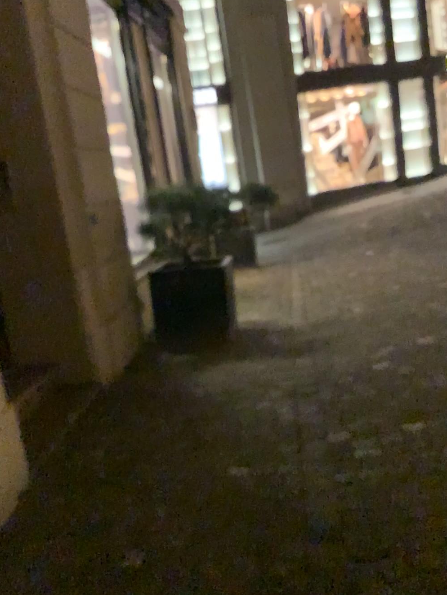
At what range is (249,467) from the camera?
3.09 m

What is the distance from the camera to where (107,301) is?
16.2 ft

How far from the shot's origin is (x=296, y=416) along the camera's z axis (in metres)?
3.61

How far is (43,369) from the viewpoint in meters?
4.58

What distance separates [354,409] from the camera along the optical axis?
357 centimetres

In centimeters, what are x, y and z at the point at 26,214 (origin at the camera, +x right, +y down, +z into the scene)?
(-121, -51, 450)

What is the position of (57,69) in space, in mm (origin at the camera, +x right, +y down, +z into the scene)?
(-1046, -1433, 4581)

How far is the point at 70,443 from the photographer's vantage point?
3.59 meters

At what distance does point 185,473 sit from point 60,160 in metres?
2.33

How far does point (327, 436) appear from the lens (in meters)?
3.29

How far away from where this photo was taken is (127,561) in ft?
8.02

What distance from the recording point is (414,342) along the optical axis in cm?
451

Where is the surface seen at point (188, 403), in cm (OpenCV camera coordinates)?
(-19, 59, 404)
